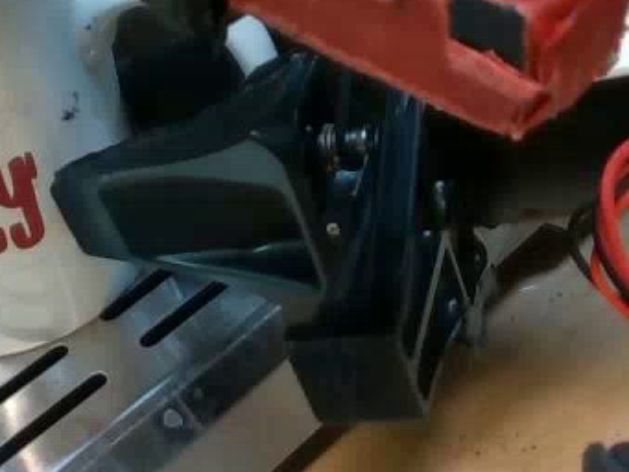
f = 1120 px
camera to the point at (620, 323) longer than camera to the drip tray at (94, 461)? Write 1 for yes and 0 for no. 1
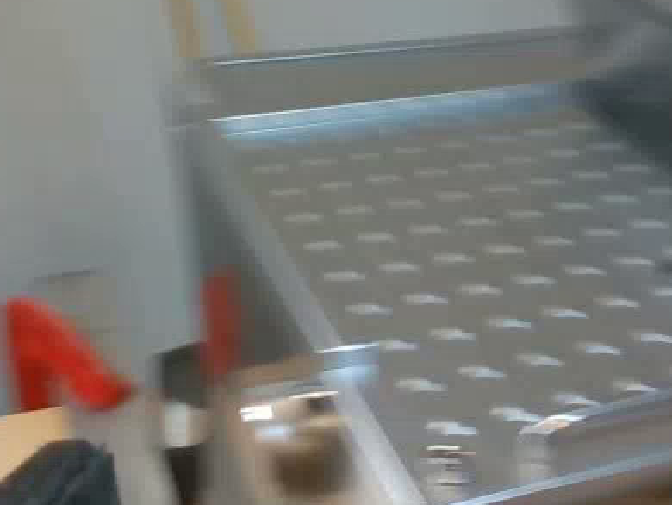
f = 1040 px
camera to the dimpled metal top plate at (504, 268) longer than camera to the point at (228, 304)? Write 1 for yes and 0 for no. 0
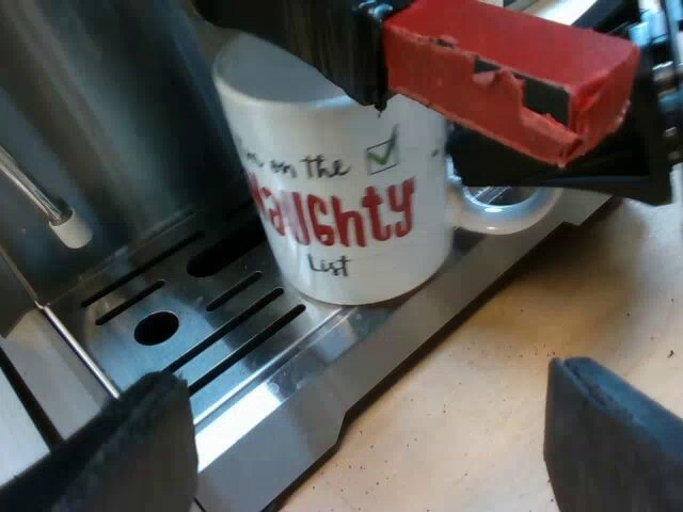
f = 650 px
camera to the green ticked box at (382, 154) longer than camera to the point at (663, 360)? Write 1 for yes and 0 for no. 0
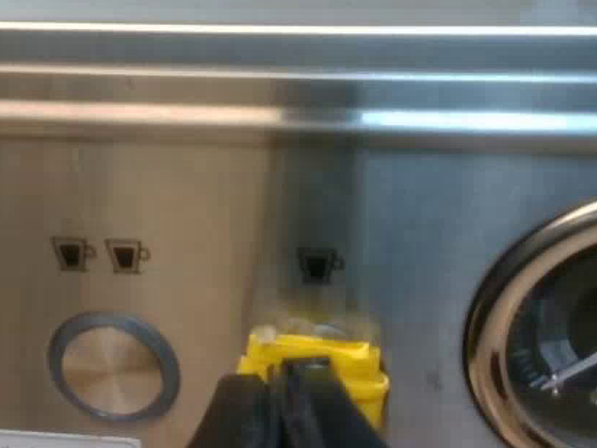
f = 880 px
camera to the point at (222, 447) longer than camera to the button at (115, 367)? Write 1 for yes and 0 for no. 0
